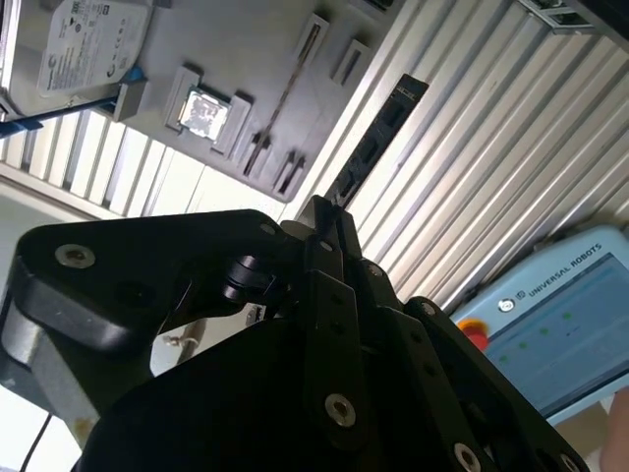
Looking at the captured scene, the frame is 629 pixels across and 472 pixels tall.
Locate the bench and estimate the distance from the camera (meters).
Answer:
(473, 147), 0.360 meters

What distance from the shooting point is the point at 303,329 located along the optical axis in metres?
0.080

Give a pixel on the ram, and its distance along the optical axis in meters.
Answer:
(378, 133), 0.139 meters

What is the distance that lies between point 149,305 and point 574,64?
390 millimetres

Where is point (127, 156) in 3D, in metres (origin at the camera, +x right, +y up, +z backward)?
(-0.178, 0.075, -0.369)

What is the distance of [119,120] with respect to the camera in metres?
0.311

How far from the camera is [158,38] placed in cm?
31.3

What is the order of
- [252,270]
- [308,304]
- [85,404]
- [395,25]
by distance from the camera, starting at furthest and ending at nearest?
[395,25]
[252,270]
[308,304]
[85,404]

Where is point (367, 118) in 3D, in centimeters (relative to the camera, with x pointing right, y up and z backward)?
(4.8, 10.5, -34.9)

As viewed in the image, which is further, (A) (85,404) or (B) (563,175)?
(B) (563,175)

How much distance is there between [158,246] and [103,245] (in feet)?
0.036

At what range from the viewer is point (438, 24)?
12.31 inches

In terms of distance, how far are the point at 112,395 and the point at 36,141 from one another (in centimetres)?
39.6

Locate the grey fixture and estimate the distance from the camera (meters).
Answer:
(246,55), 0.318 meters

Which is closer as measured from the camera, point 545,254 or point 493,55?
point 493,55

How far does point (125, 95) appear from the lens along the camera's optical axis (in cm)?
30.1

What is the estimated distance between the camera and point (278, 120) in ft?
1.124

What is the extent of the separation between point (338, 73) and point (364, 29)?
0.039 metres

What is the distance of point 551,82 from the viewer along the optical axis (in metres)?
0.332

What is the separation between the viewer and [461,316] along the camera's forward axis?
0.417 m
